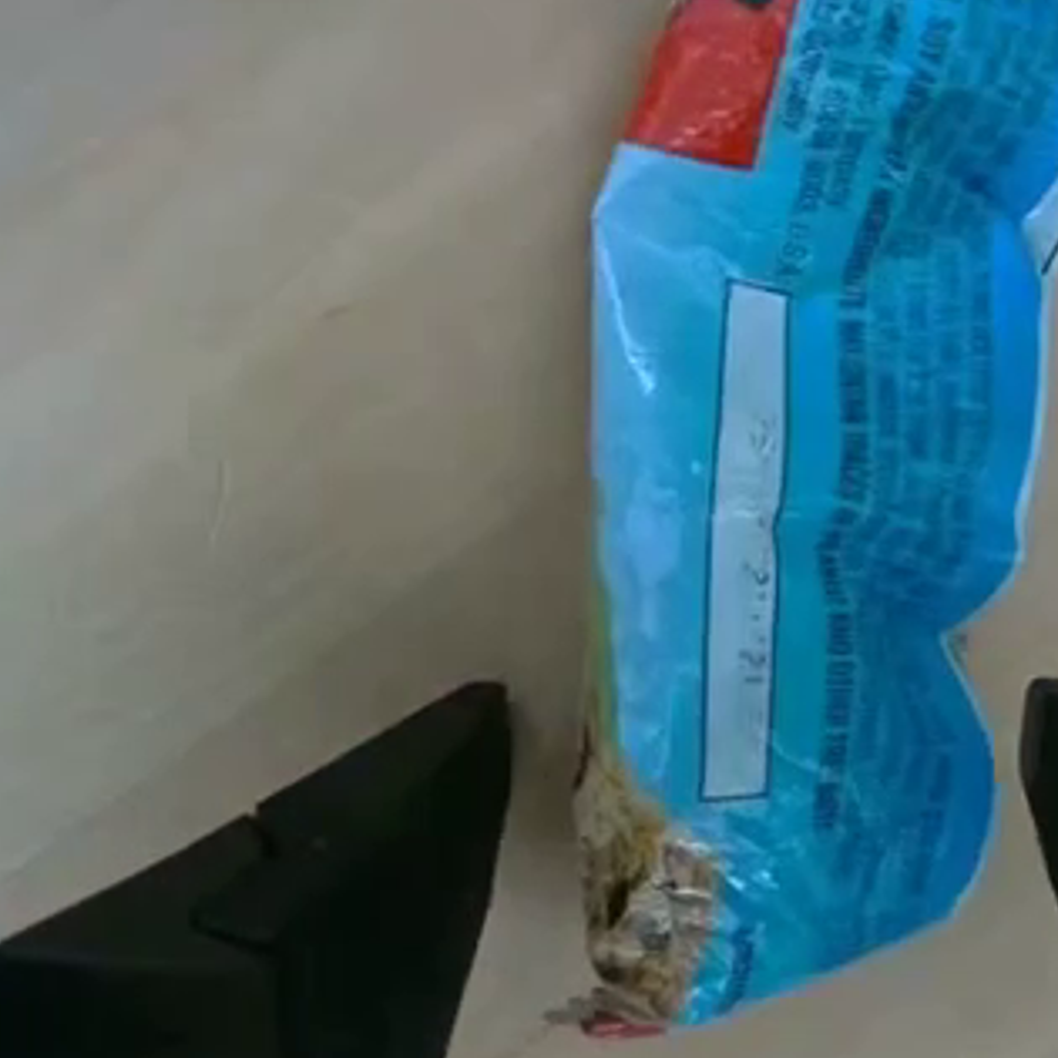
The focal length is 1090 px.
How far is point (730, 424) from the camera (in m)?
0.09
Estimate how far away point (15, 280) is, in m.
0.10
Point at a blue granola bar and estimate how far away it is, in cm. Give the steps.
Pixel: (854, 461)
Endpoints: (591, 428), (1024, 504)
Span in the image = √((1024 - 591)² + (504 - 428)²) = 440 px
Physical span ≈ 3.8 cm
Depth = focal length × physical span / span in the image = 1090 × 3.8 / 440 = 9.4 cm
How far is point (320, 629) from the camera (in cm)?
10.5
